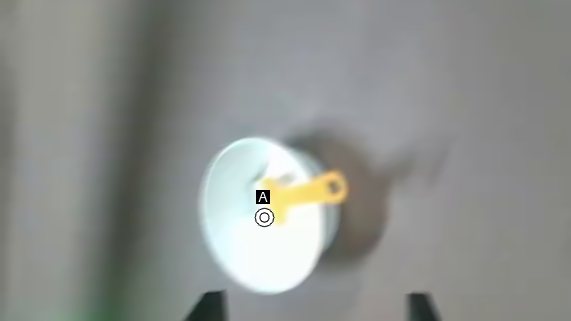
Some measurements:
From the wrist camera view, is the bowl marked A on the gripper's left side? Yes
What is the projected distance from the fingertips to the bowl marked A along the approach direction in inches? 7.8 inches
